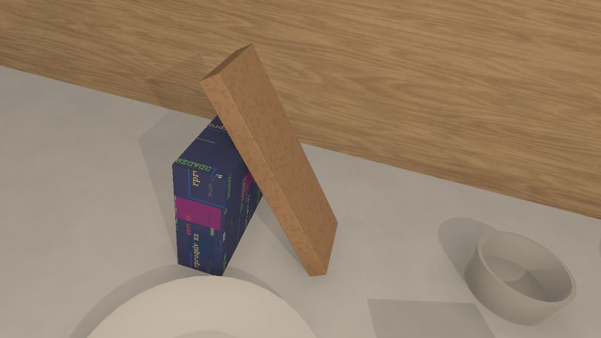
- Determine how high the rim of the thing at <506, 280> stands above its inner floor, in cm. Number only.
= 3.0
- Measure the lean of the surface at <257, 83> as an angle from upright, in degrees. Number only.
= 34
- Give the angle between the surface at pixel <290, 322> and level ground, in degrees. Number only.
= 29
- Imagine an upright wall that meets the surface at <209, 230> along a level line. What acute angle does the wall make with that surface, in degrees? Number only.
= 0
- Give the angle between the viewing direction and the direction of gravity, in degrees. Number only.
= 54
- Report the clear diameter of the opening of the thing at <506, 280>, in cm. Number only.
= 7.6
